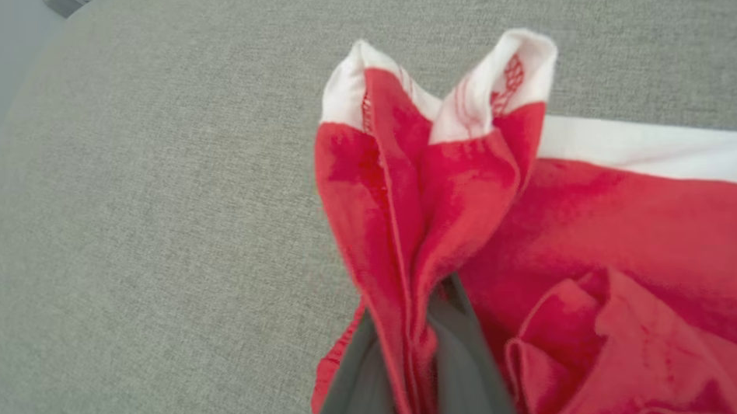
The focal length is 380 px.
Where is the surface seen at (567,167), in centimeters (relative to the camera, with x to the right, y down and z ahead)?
(7.9, -1.6, 14.7)

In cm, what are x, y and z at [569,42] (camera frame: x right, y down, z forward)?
(9.3, -7.6, 17.3)

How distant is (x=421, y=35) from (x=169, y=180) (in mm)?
169

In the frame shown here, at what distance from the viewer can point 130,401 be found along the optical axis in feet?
0.660

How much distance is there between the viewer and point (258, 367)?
0.176 m

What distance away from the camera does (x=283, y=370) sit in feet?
0.559

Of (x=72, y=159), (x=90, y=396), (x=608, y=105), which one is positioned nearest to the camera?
(x=608, y=105)

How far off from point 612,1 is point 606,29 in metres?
0.019

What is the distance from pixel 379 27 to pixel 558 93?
10.8 cm

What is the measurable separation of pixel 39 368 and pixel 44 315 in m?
0.032

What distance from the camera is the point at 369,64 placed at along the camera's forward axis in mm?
104

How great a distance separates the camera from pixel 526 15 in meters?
0.188

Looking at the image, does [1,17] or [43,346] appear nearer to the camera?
[43,346]

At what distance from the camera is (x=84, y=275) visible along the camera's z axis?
246mm

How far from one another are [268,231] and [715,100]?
0.203 metres

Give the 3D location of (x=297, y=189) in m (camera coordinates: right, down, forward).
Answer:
(-0.036, -0.009, 0.199)

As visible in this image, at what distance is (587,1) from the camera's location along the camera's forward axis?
18.0 cm

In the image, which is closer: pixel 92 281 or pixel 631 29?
pixel 631 29

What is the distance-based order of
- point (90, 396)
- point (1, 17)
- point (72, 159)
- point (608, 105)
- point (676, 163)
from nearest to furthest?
point (676, 163) → point (608, 105) → point (90, 396) → point (72, 159) → point (1, 17)

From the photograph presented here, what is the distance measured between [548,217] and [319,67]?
153 mm

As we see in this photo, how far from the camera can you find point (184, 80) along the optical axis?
0.270 metres

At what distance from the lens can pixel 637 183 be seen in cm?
13.4

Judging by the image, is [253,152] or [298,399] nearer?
[298,399]
